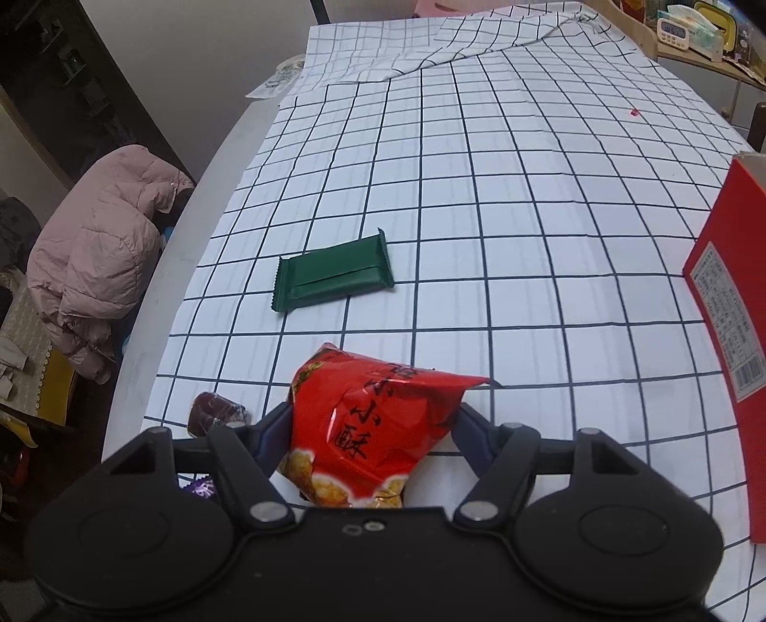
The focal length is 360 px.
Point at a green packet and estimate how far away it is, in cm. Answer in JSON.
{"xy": [357, 266], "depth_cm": 25.1}
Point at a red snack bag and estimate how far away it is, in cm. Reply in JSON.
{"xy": [365, 417], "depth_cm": 12.2}
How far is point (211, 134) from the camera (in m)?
0.910
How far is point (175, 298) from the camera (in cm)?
30.8
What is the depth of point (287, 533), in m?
0.051
